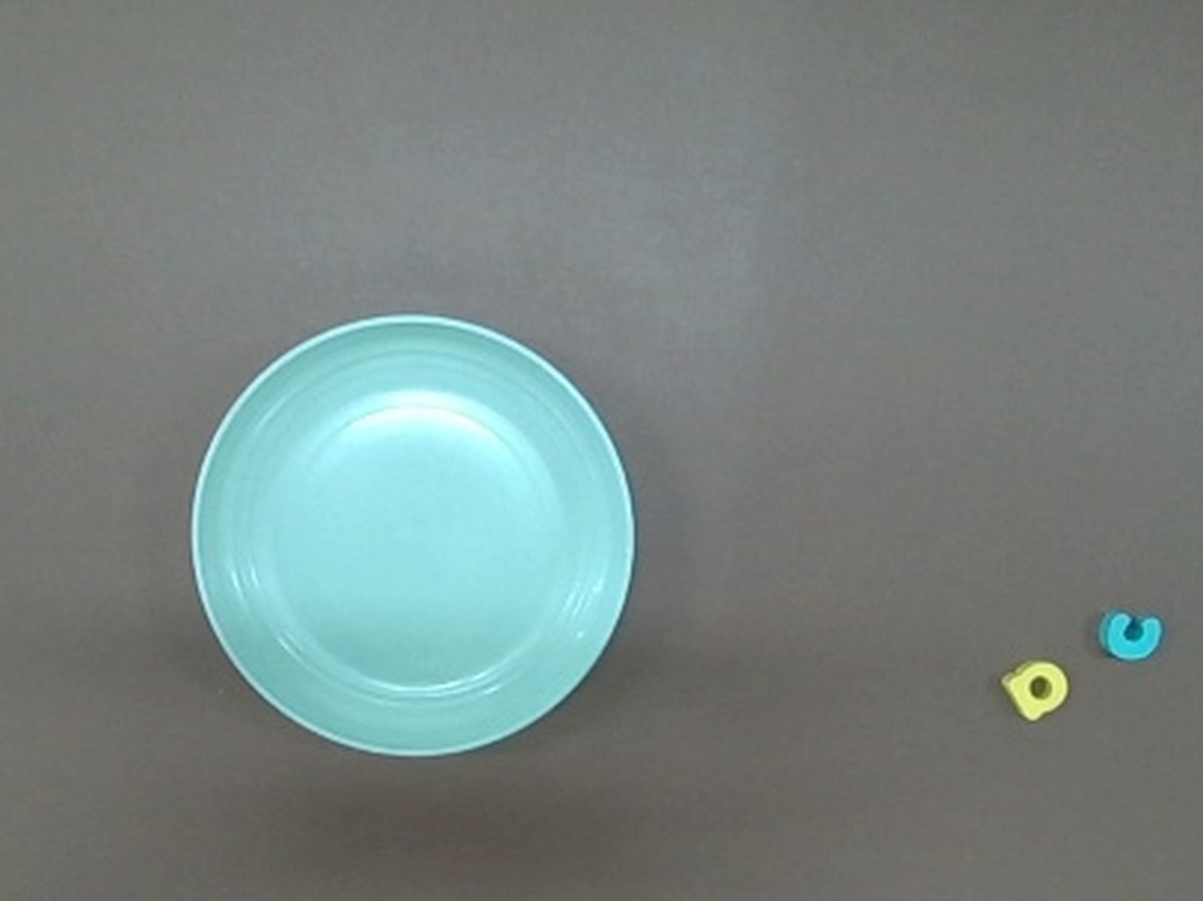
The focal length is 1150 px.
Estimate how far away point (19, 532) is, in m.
0.541
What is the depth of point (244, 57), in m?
0.504
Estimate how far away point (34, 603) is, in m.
0.547
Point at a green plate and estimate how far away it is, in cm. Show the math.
Position in the image: (416, 537)
Endpoints: (191, 537), (632, 537)
Span in the image = 632 - 191 = 441 px
True span ≈ 19.7 cm
Depth = focal length · true span / span in the image = 1150 · 19.7 / 441 = 51.4 cm
